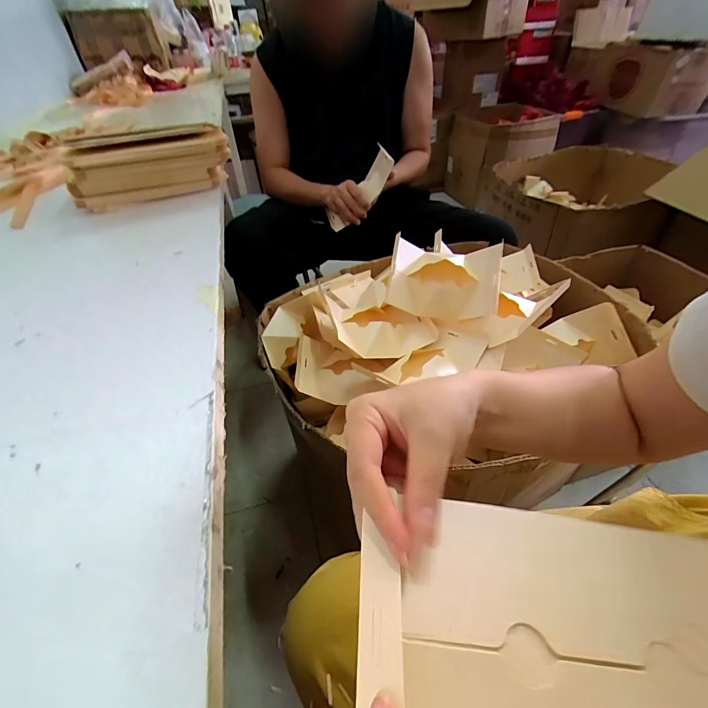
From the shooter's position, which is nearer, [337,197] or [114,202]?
[114,202]

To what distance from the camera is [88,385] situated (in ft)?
1.128

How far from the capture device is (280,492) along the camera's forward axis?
1013 mm

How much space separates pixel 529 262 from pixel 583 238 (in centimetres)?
65.6

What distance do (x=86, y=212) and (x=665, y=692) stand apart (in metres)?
0.904

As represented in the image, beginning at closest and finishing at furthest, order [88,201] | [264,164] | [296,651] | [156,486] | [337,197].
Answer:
[156,486], [296,651], [88,201], [337,197], [264,164]

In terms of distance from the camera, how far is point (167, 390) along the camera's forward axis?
33.0 centimetres

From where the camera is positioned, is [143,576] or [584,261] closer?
[143,576]

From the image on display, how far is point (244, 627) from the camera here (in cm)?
77.7

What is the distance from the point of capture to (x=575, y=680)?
5.94 inches

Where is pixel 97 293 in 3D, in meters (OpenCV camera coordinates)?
(-0.332, -0.078, 0.460)

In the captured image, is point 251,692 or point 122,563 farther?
point 251,692

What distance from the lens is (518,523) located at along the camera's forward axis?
19.2cm

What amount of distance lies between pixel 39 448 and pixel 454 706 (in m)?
0.334

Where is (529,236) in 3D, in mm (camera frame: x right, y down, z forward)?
(736, -491, 1487)

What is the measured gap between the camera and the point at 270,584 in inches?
33.06

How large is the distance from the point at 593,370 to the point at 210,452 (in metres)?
0.343

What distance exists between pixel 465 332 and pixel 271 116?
92.0 cm

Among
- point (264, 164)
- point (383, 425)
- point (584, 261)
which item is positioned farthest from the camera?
point (264, 164)

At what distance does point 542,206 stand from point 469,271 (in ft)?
3.351

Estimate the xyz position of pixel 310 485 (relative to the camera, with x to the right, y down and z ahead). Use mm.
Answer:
(-127, 380, 1028)

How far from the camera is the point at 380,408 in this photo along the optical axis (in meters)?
0.208

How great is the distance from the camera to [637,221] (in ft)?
3.939
